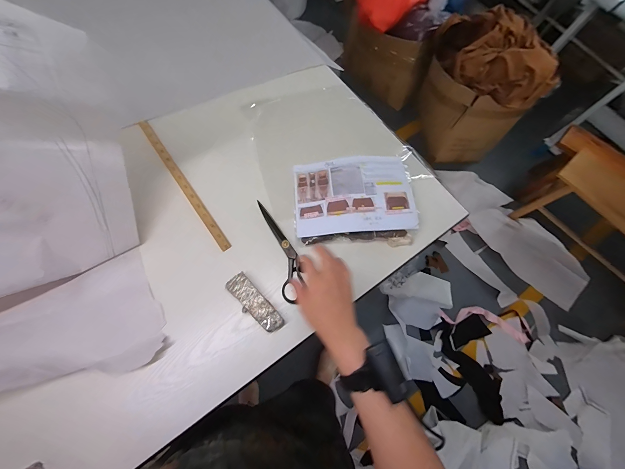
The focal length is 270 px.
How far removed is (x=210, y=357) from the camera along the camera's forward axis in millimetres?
548

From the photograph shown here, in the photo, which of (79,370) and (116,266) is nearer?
(79,370)

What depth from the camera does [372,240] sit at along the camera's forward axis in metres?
0.679

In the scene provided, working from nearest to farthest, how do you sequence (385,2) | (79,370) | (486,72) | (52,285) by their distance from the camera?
1. (79,370)
2. (52,285)
3. (486,72)
4. (385,2)

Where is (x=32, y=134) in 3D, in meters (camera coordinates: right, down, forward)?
(-0.433, -0.154, 0.417)

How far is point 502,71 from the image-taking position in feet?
4.317

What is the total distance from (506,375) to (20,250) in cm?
206.8

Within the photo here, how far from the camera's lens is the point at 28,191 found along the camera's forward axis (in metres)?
0.464

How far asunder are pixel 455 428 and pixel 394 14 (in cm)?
211.3

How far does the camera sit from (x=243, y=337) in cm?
57.1

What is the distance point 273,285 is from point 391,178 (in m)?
0.408

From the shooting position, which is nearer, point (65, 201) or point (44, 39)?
point (44, 39)

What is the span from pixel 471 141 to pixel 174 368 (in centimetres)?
192.1

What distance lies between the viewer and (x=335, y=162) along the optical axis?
0.730m

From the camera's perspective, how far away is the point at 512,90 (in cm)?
132.8

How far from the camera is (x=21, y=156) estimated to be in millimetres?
430

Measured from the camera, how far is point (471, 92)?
1416 millimetres

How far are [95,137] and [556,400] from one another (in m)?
2.288

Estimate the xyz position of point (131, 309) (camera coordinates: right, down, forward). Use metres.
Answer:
(-0.369, 0.152, 0.548)

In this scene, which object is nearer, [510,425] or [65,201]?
[65,201]

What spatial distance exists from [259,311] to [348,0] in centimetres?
267.5

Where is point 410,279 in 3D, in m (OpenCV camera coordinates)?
(0.559, 0.258, 1.535)

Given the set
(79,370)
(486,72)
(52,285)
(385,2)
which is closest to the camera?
(79,370)
